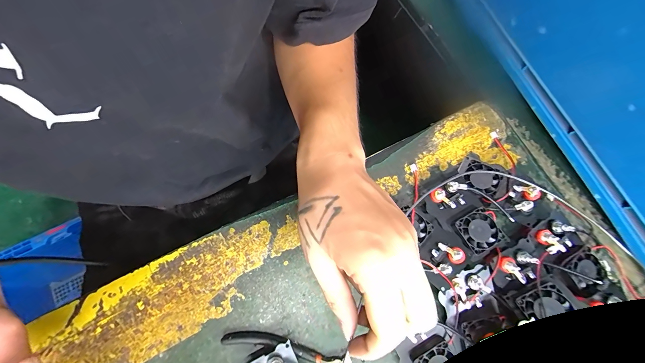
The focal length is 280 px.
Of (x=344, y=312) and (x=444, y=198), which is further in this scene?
(x=444, y=198)

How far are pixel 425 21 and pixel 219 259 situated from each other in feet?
1.434

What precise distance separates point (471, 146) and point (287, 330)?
31.3 centimetres

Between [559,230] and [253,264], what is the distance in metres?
0.338

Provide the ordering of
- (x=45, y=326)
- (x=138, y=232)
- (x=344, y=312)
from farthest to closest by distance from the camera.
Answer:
(x=138, y=232) > (x=45, y=326) > (x=344, y=312)

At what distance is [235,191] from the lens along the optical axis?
390mm

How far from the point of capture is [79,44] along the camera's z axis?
143mm

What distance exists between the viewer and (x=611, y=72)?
354 millimetres

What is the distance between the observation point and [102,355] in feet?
0.925

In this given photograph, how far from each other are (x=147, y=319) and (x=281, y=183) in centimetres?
22.0

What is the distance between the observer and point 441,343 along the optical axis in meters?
0.271

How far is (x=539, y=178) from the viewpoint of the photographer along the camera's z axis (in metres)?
0.348

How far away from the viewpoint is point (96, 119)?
21.0 cm

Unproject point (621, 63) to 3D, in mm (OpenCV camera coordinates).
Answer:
(392, -154, 361)

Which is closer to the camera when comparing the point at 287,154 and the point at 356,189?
the point at 356,189

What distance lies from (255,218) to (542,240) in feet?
1.050

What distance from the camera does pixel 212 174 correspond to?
339 millimetres

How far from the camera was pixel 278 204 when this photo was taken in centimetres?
33.0

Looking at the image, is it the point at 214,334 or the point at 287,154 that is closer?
the point at 214,334

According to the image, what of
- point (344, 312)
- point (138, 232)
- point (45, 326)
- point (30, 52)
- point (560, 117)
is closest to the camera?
point (30, 52)

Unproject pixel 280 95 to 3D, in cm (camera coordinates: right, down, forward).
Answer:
(-5.1, -10.5, 33.8)

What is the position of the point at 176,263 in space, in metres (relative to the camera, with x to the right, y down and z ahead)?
(-0.163, 0.092, 0.307)

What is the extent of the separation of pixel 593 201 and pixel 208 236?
0.459 metres
